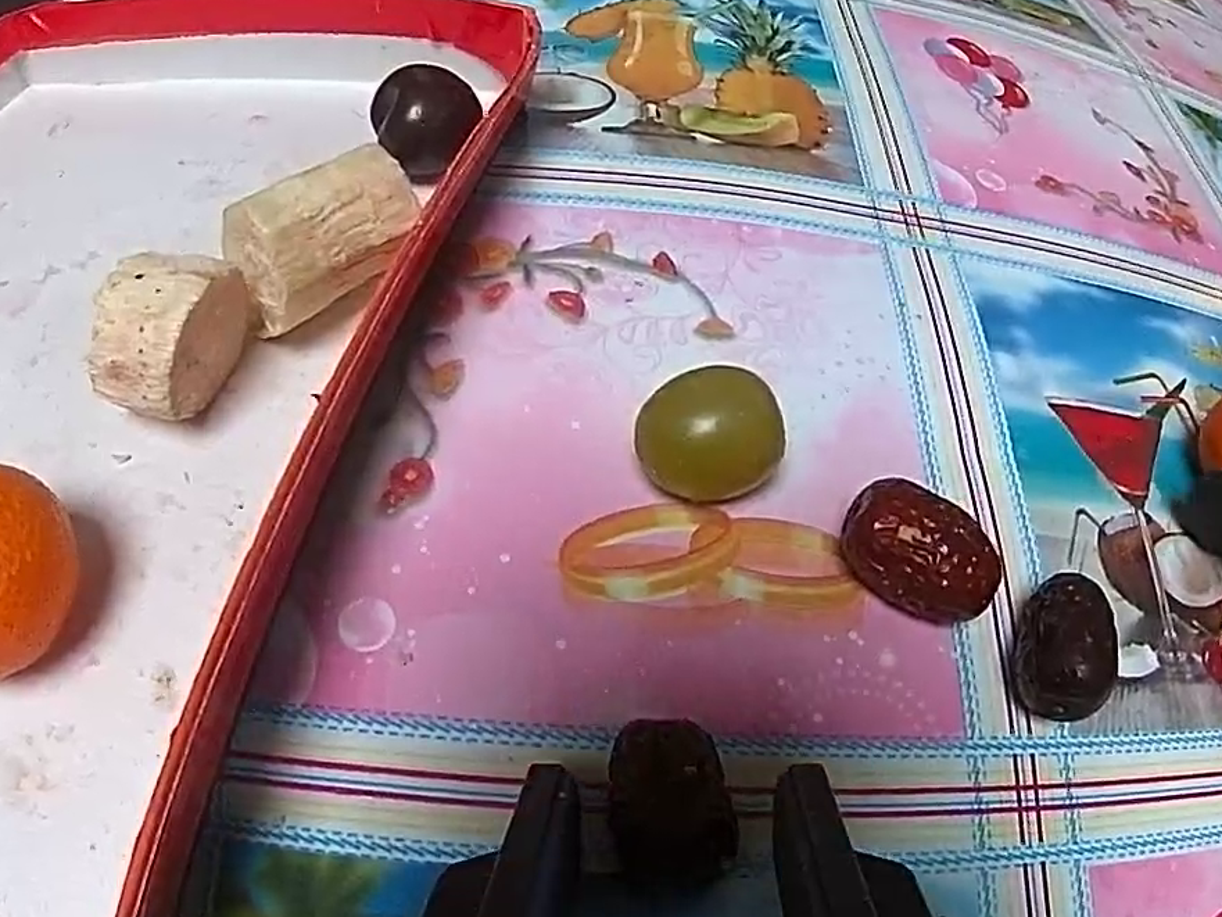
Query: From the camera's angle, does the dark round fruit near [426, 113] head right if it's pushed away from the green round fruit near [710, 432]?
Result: no
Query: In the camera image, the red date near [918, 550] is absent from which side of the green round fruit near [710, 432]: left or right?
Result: left
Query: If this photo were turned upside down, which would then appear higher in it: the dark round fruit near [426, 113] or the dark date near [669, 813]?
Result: the dark date
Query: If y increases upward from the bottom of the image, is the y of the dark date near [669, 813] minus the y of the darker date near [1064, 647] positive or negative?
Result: negative
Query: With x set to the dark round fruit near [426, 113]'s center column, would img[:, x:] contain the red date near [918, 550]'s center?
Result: yes
